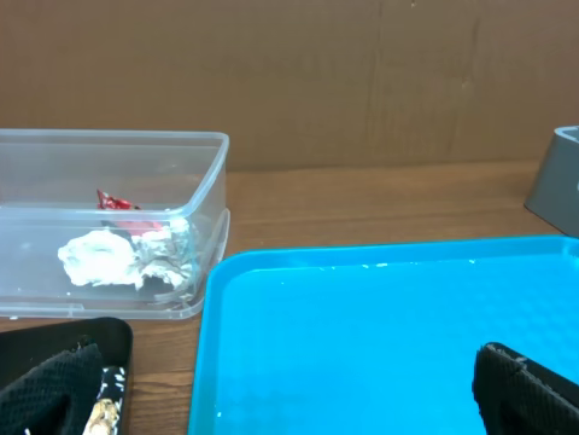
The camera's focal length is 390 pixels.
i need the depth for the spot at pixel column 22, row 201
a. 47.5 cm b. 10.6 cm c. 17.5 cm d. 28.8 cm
a
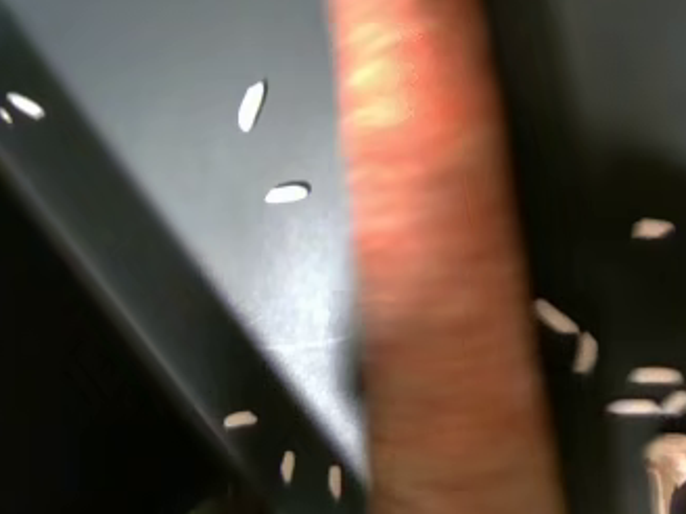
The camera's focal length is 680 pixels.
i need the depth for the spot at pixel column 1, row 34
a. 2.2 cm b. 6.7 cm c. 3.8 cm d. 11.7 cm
d
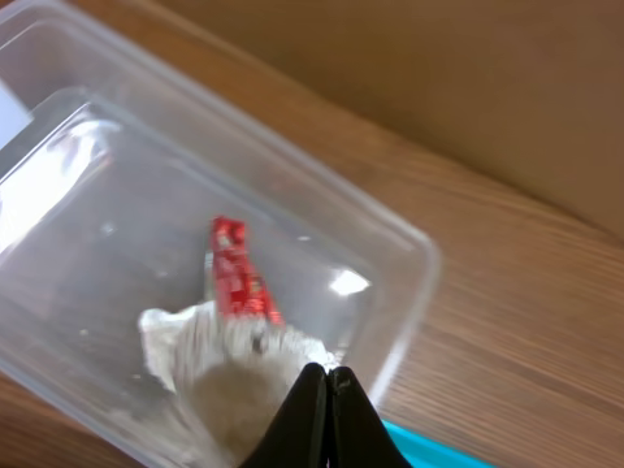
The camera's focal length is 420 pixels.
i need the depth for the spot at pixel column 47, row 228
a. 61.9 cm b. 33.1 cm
b
